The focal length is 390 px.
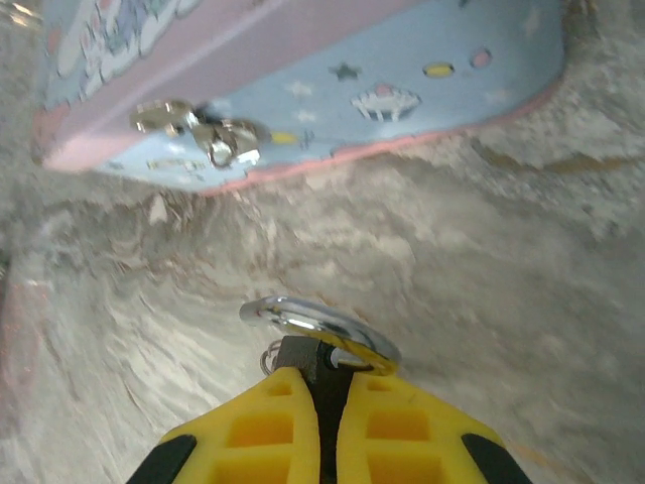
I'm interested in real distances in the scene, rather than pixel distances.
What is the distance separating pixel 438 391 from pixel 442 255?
3.9 cm

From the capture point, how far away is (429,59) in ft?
0.266

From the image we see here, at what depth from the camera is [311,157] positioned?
14.2 cm

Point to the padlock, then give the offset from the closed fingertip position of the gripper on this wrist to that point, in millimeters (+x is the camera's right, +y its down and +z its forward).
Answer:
[304,361], offset (-5, -8, -3)

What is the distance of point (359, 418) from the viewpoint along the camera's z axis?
0.226 feet

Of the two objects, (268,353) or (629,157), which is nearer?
(629,157)

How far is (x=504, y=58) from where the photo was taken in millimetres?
83

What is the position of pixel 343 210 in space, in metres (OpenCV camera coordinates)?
(0.007, -0.012, 0.143)

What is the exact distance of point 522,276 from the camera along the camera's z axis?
10.2cm

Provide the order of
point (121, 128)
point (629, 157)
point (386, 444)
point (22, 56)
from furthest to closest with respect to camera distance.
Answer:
point (22, 56) → point (121, 128) → point (629, 157) → point (386, 444)

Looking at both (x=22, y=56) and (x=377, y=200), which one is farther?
(x=22, y=56)

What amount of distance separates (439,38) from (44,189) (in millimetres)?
454

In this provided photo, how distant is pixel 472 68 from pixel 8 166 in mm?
644

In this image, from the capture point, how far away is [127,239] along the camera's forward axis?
0.855 ft

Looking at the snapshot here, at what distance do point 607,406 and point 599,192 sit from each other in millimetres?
49

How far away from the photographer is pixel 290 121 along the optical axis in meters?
0.112

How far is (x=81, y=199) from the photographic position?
0.328 m

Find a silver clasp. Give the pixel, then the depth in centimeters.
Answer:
[202, 131], 11.4 centimeters

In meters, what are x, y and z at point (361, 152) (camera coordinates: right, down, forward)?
(0.013, -0.031, 0.136)
